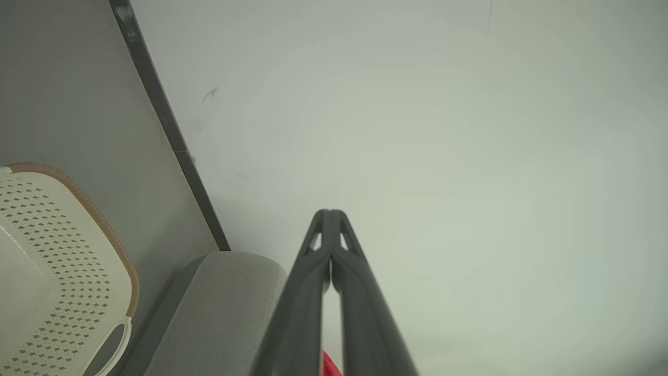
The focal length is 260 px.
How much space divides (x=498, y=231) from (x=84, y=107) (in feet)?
4.317

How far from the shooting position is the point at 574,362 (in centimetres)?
155.0

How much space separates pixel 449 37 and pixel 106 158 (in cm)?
90.3

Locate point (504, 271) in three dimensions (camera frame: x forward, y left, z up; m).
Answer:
(1.098, -0.750, -0.326)

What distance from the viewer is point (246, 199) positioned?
0.928 meters

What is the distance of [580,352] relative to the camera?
1.482 metres

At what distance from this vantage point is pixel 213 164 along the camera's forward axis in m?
0.851

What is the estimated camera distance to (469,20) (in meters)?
0.615

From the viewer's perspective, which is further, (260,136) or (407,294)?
(407,294)

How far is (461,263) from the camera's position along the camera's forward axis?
1081 mm

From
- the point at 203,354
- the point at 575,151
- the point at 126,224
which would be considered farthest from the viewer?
the point at 575,151

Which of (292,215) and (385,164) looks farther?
(292,215)

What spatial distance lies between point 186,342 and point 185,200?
19.48 inches

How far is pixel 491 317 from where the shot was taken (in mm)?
1285

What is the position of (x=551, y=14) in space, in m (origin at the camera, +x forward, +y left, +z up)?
(0.595, -0.541, 0.458)

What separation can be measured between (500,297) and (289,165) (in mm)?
1177

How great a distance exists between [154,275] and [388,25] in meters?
0.950

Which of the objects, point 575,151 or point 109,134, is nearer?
point 109,134

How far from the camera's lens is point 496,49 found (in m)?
0.646

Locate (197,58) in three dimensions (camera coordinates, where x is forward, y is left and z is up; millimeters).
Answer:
(678, 377, 380)

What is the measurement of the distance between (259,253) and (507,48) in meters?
1.085

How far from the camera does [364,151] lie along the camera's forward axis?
2.676ft

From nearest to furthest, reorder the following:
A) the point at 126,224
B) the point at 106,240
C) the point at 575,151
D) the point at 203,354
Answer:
the point at 106,240, the point at 203,354, the point at 126,224, the point at 575,151
